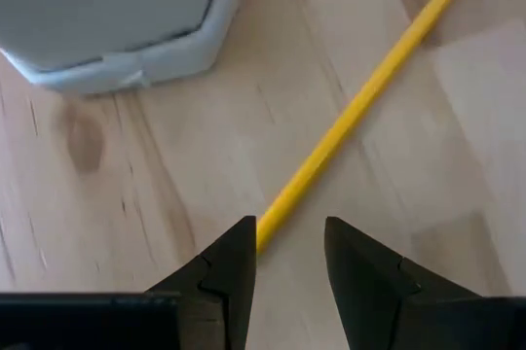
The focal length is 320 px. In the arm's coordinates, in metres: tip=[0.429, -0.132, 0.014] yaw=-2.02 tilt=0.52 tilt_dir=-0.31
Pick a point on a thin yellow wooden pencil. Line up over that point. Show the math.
Thin yellow wooden pencil: pixel (291, 193)
Spot straight below the gripper: (296, 232)
Gap right in the image ≈ -0.002 m
Gap up in the image ≈ 0.015 m
Image right, in the arm's axes = (cos(yaw), sin(yaw)) = (cos(-2.02), sin(-2.02)) = (-0.434, -0.901)
Image up, in the arm's axes = (-sin(yaw), cos(yaw)) = (0.901, -0.434)
Move = gap right * image right + gap up * image up = -0.002 * (-0.434, -0.901) + 0.015 * (0.901, -0.434) = (0.014, -0.005) m
New position = tip + move = (0.429, -0.132) + (0.014, -0.005) = (0.443, -0.137) m
Length of the move = sqrt(0.014^2 + (-0.005)^2) = 0.015 m
Lined up already (within 0.02 m)? 0.015 < 0.02, so yes
